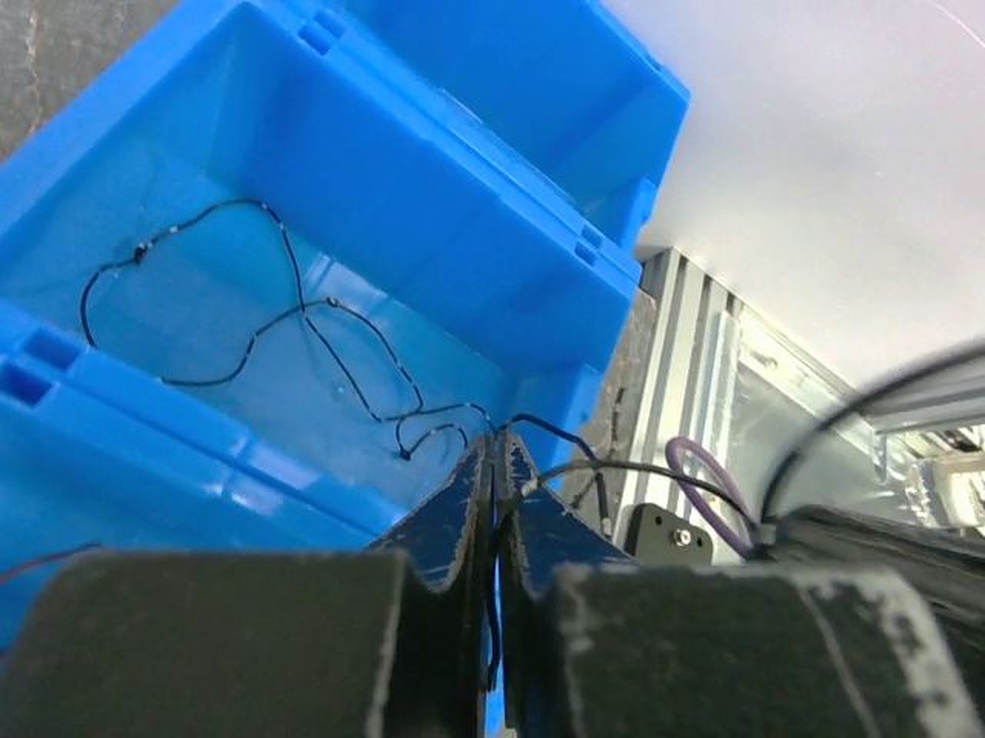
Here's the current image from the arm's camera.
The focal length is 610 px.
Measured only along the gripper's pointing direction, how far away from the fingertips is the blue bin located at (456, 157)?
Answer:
13.7 cm
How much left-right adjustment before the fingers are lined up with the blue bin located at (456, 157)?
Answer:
1.5 cm to the left
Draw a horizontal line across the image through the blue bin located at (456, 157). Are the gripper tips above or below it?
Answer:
below
